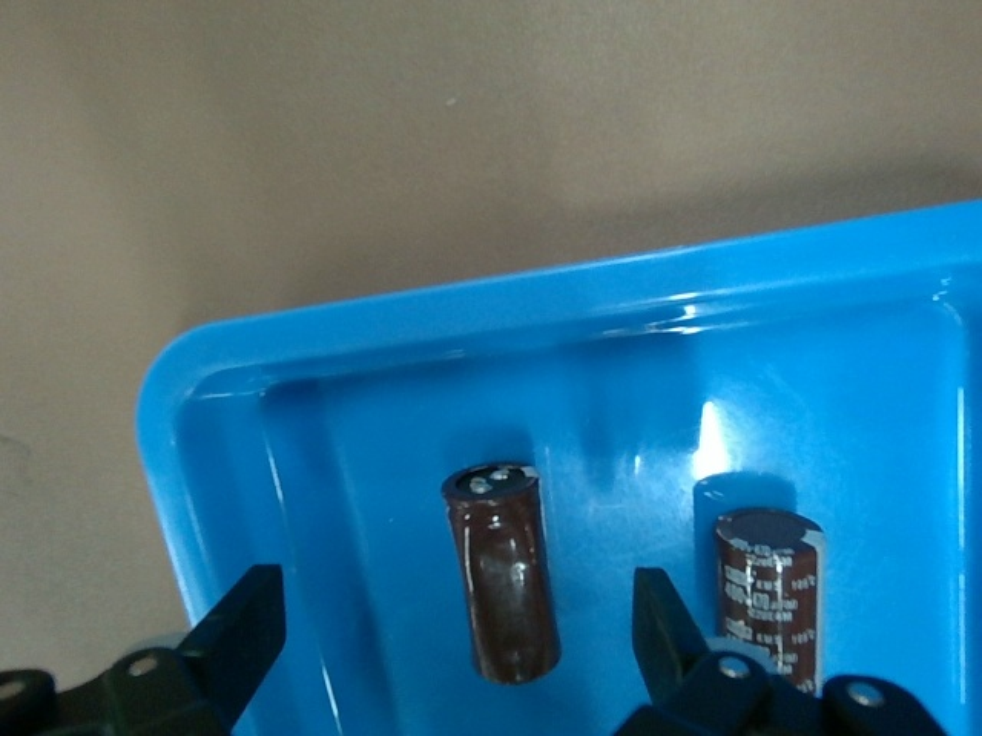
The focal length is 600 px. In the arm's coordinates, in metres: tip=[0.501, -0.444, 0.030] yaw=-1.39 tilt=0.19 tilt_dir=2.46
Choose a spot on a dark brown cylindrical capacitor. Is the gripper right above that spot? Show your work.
Dark brown cylindrical capacitor: at (493, 499)
Spot straight below the gripper: (463, 586)
Offset right in the picture ≈ 0.009 m
Offset up in the picture ≈ 0.027 m
Picture right, in the arm's axes = (cos(yaw), sin(yaw)) = (cos(-1.39), sin(-1.39)) = (0.180, -0.984)
Picture up, in the arm's axes = (-sin(yaw), cos(yaw)) = (0.984, 0.180)
Move = offset right · picture right + offset up · picture up = 0.009 · (0.180, -0.984) + 0.027 · (0.984, 0.180) = (0.028, -0.004) m
Goal = tip + move = (0.501, -0.444) + (0.028, -0.004) = (0.529, -0.448) m
Distance to move = √(0.028² + (-0.004)²) = 0.028 m
Lined up (within 0.02 m)? 0.028 ≥ 0.02, so no
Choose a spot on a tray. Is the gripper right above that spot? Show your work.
Tray: at (803, 356)
Spot straight below the gripper: (463, 586)
Offset right in the picture ≈ 0.096 m
Offset up in the picture ≈ 0.063 m
Picture right, in the arm's axes = (cos(yaw), sin(yaw)) = (cos(-1.39), sin(-1.39)) = (0.180, -0.984)
Picture up, in the arm's axes = (-sin(yaw), cos(yaw)) = (0.984, 0.180)
Move = offset right · picture right + offset up · picture up = 0.096 · (0.180, -0.984) + 0.063 · (0.984, 0.180) = (0.079, -0.083) m
Goal = tip + move = (0.501, -0.444) + (0.079, -0.083) = (0.580, -0.527) m
Distance to move = √(0.079² + (-0.083)²) = 0.115 m
Lined up (within 0.02 m)? 0.115 ≥ 0.02, so no
